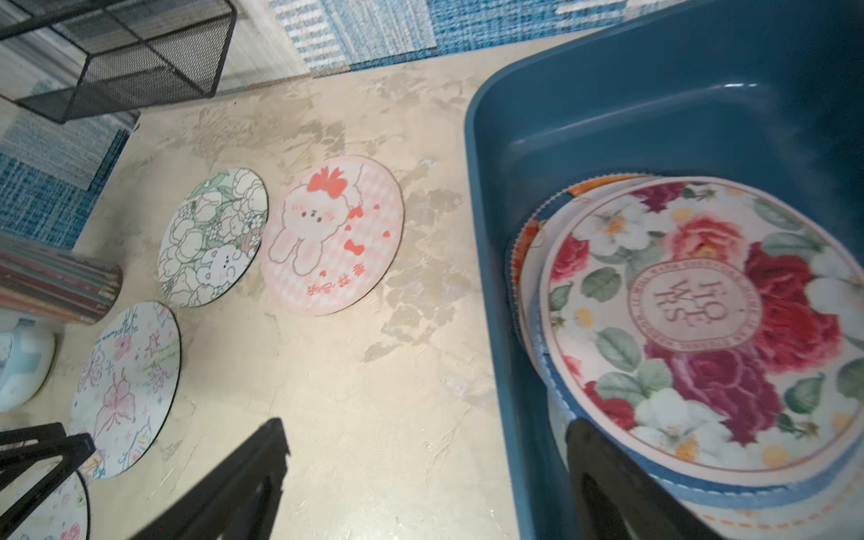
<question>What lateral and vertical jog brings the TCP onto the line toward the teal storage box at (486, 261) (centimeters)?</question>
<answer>3.7 right; 0.4 up</answer>
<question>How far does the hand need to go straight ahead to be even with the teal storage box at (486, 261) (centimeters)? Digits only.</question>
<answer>11.4</answer>
